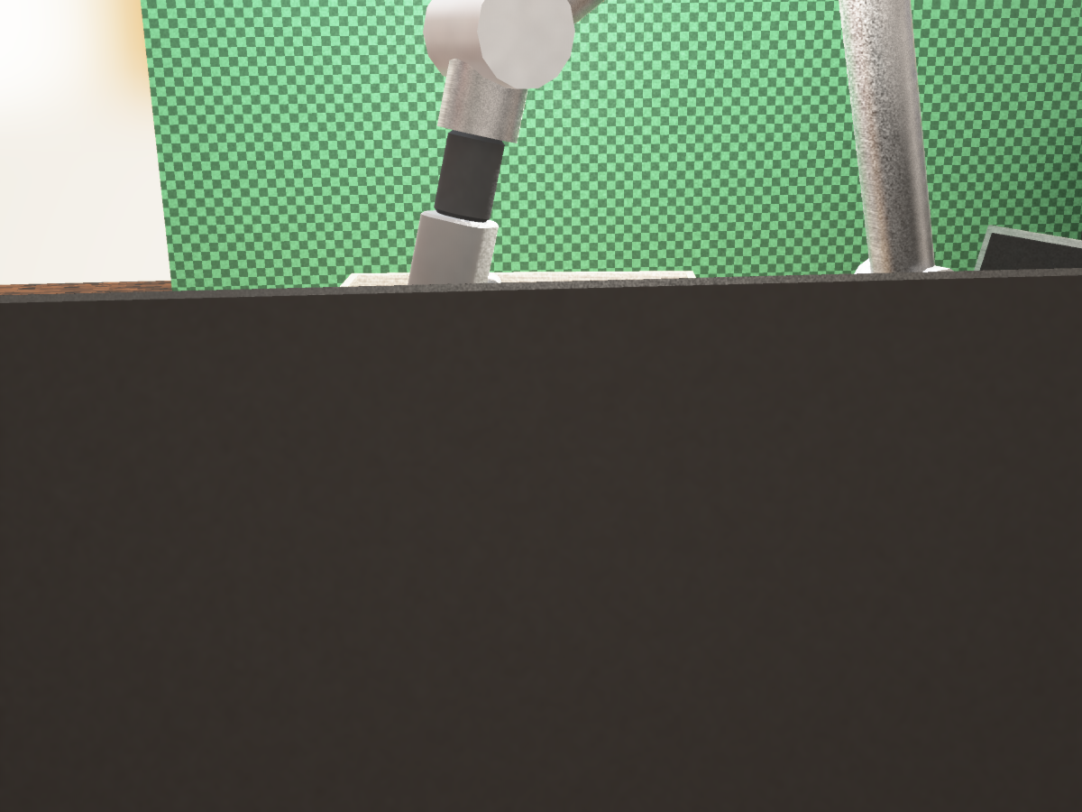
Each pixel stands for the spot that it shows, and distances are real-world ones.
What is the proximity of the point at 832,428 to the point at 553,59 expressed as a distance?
314 millimetres

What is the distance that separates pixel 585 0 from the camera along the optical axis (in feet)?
2.625

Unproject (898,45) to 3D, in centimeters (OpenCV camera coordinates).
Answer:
(29.7, -30.0, 97.2)

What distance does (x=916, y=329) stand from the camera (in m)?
0.644

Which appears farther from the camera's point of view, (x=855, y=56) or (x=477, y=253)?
(x=855, y=56)

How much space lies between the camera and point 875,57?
97.6 centimetres

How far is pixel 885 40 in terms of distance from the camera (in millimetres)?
968

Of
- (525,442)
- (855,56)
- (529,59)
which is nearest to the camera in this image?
(525,442)

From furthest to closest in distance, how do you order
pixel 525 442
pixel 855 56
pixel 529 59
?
pixel 855 56 > pixel 529 59 > pixel 525 442

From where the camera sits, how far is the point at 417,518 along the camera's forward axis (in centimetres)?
65.8

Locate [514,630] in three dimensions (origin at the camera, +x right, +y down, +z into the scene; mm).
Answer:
(-16, 131, 683)

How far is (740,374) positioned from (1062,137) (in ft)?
4.124

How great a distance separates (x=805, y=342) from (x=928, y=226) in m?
0.470

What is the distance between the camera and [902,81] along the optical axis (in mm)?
985

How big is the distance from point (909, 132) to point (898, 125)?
12 millimetres

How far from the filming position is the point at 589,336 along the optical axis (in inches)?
24.91

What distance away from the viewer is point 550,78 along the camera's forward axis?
78.3 centimetres

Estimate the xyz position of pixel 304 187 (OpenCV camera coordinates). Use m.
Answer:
(-0.328, -0.303, 1.617)

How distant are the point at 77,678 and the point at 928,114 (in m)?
1.387

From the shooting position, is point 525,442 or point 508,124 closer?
point 525,442

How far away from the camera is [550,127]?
161.5 centimetres

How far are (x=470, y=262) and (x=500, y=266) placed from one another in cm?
87.2

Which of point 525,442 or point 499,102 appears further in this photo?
point 499,102
